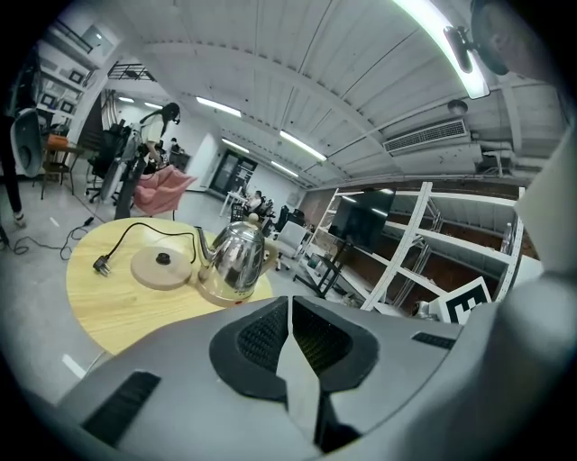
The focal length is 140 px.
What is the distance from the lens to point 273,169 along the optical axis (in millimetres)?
5293

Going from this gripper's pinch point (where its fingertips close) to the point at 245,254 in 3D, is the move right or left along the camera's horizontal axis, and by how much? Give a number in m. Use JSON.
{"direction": "left", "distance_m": 0.107}

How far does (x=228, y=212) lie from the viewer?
4.413 m

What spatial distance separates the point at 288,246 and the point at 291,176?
3790mm

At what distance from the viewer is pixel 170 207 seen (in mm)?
1510

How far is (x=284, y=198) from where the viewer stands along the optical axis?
18.398 ft

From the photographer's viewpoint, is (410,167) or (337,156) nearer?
(410,167)

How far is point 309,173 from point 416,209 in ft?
15.857

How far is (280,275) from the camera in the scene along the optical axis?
2217mm

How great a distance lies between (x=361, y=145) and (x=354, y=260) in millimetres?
2366

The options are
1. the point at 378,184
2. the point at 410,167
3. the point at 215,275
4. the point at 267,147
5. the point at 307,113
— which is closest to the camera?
the point at 215,275

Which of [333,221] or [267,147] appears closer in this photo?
[333,221]

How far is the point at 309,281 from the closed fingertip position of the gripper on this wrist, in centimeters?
254.5

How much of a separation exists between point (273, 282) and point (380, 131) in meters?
3.010

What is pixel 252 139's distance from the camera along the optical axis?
4486mm

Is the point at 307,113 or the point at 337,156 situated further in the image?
the point at 337,156

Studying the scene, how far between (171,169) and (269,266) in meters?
2.409

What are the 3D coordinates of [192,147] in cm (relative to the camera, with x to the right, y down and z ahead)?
(-332.3, -282.8, 366.7)

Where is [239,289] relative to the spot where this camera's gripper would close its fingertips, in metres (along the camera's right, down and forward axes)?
(-0.126, 0.089, 0.185)

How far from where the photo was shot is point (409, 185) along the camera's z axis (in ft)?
6.294

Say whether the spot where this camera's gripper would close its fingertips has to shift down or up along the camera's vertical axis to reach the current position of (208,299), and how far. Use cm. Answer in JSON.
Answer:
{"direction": "down", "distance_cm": 11.0}

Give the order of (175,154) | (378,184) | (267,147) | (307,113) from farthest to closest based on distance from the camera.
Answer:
(267,147)
(175,154)
(378,184)
(307,113)

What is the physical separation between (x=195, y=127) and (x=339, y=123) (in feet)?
14.956

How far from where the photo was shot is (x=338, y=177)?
4.462m

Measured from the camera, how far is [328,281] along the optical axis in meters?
2.248

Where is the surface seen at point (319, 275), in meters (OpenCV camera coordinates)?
(0.567, 0.880, 2.453)

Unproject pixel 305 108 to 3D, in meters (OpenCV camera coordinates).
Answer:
(0.301, -2.322, 2.091)
